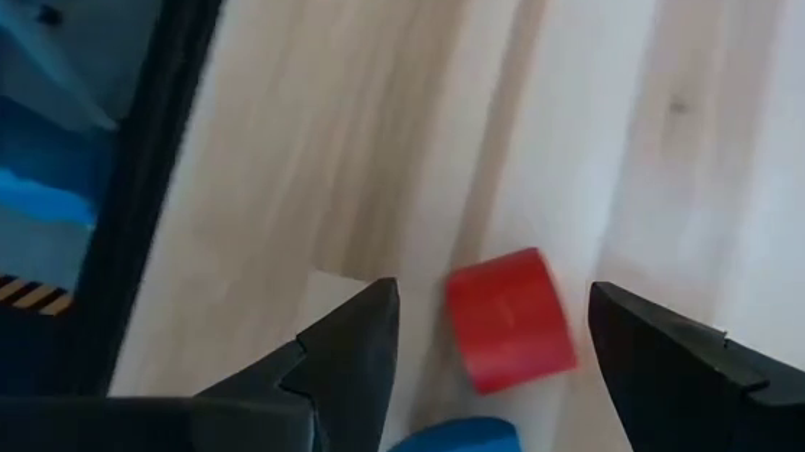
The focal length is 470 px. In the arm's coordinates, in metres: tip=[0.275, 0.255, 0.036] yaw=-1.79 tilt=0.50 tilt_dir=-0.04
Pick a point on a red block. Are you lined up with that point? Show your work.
Red block: pixel (502, 298)
Spot straight below the gripper: (497, 296)
Gap right in the picture ≈ 0.001 m
Gap up in the picture ≈ -0.001 m
Picture right, in the arm's axes = (cos(yaw), sin(yaw)) = (cos(-1.79), sin(-1.79)) = (-0.217, -0.976)
Picture up, in the arm's axes = (-sin(yaw), cos(yaw)) = (0.976, -0.217)
Move = gap right * picture right + gap up * picture up = 0.001 * (-0.217, -0.976) + (-0.001) * (0.976, -0.217) = (-0.001, -0.001) m
Goal = tip + move = (0.275, 0.255) + (-0.001, -0.001) = (0.274, 0.254) m
Distance to move = sqrt((-0.001)^2 + (-0.001)^2) = 0.001 m
Lined up (within 0.02 m)? 0.001 < 0.02, so yes
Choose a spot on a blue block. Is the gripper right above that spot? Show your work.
Blue block: pixel (470, 446)
Spot straight below the gripper: (497, 296)
Gap right in the picture ≈ -0.008 m
Gap up in the picture ≈ -0.040 m
Picture right, in the arm's axes = (cos(yaw), sin(yaw)) = (cos(-1.79), sin(-1.79)) = (-0.217, -0.976)
Picture up, in the arm's axes = (-sin(yaw), cos(yaw)) = (0.976, -0.217)
Move = gap right * picture right + gap up * picture up = -0.008 * (-0.217, -0.976) + (-0.040) * (0.976, -0.217) = (-0.037, 0.016) m
Goal = tip + move = (0.275, 0.255) + (-0.037, 0.016) = (0.238, 0.271) m
Distance to move = sqrt((-0.037)^2 + 0.016^2) = 0.040 m
Lined up (within 0.02 m)? 0.040 >= 0.02, so no
